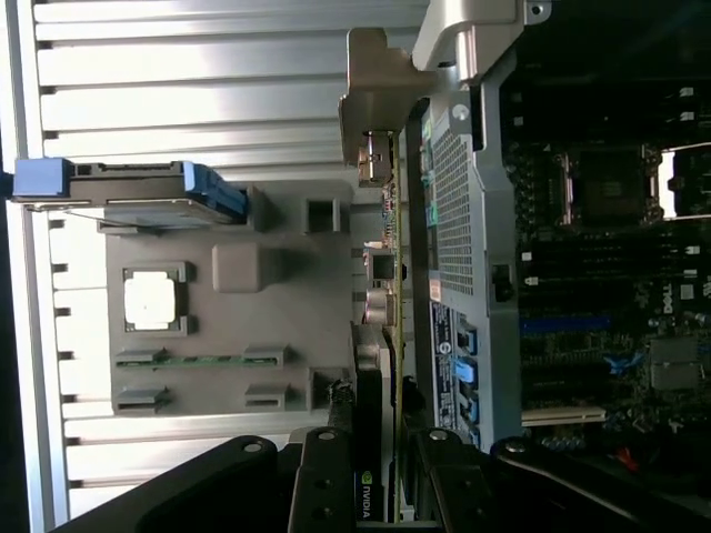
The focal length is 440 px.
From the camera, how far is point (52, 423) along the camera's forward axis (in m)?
0.40

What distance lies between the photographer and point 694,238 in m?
0.39

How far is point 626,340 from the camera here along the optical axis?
389mm

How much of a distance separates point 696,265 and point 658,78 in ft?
0.55

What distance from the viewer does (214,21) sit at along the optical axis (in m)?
0.39

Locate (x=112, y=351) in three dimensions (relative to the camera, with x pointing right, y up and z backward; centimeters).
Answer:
(-21.7, -7.2, -39.0)

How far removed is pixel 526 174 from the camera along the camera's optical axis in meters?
0.38

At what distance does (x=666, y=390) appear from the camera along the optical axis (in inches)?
15.34

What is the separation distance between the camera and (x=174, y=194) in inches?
9.45

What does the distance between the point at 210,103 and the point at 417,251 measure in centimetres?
22.9

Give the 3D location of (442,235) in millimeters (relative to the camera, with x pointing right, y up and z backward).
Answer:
(66, 27, -329)

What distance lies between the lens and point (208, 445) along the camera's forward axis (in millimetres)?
399

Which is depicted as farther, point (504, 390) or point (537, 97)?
point (537, 97)

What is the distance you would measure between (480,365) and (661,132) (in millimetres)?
297

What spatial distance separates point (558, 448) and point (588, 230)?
0.636 feet

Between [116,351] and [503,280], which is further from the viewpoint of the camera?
[116,351]
